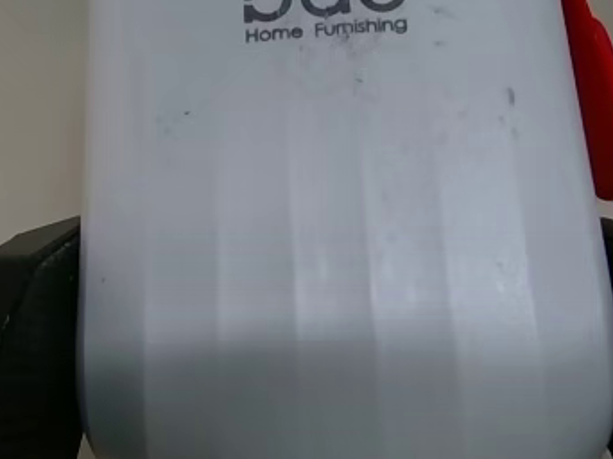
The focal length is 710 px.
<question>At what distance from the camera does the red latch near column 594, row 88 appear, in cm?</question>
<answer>Around 9.2 centimeters</answer>
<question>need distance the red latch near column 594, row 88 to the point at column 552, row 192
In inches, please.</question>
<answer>Around 0.9 inches</answer>
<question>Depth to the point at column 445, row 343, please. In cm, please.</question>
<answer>Around 7.0 centimeters</answer>
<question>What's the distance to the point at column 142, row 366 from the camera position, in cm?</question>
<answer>Around 7.1 centimeters</answer>
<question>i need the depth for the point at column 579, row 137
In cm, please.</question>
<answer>Around 8.2 centimeters</answer>
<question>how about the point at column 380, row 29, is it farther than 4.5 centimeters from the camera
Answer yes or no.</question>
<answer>Yes</answer>
